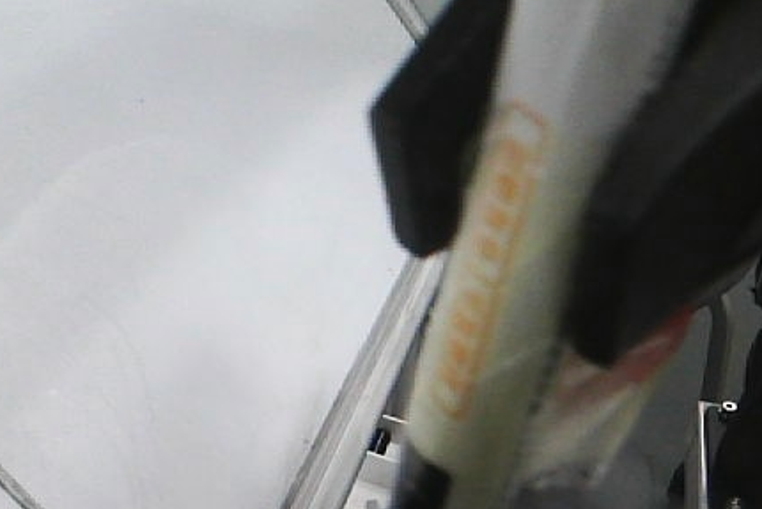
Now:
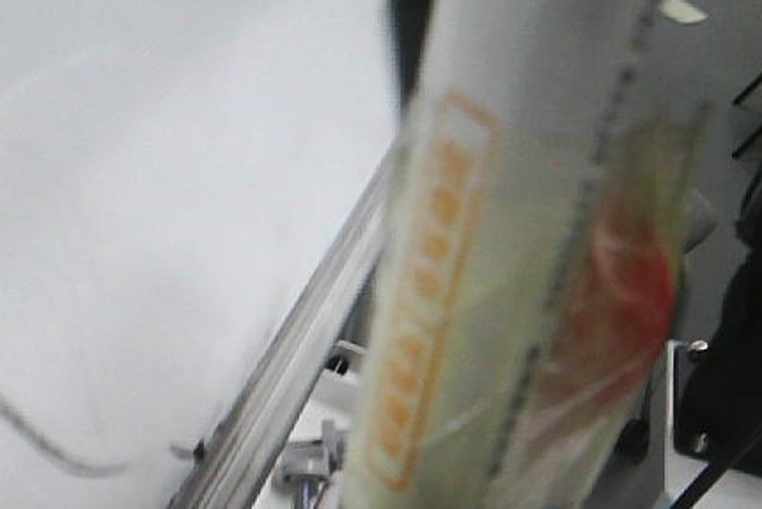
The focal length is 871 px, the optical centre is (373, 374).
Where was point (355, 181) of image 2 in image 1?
[379, 285]
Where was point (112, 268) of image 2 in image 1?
[163, 403]
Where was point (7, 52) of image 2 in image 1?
[64, 223]
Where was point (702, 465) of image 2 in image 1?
out of view
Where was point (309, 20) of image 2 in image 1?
[328, 142]
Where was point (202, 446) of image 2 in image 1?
out of view
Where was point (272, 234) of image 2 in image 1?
[304, 348]
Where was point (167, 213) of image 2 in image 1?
[209, 344]
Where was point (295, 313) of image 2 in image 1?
[330, 419]
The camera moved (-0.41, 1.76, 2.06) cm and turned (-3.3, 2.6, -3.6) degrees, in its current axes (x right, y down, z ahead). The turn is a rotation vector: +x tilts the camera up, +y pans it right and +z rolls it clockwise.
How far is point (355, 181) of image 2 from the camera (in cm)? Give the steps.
Match in image 1: (379, 285)
Lens distortion: small
Corrected for the turn = (379, 285) rotated by (3.3, -2.6, 3.6) degrees = (347, 233)
Shift in y = 233 − 181 = 52 px
Pixels from centre = 233 − 374 = -141 px
Depth = (focal length × move down − pixels from centre × move ahead) / shift = (871 × 1.76 − (-141) × 2.06) / 52 = (1532.96 − (-290.46)) / 52 = 1823.42 / 52 = 35.1 cm
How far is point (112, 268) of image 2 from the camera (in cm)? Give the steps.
Match in image 1: (163, 403)
Lens distortion: small
Corrected for the turn = (163, 403) rotated by (3.3, -2.6, 3.6) degrees = (121, 338)
Shift in y = 338 − 268 = 70 px
Pixels from centre = 338 − 374 = -36 px
Depth = (focal length × move down − pixels from centre × move ahead) / shift = (871 × 1.76 − (-36) × 2.06) / 70 = (1532.96 − (-74.16)) / 70 = 1607.12 / 70 = 23.0 cm
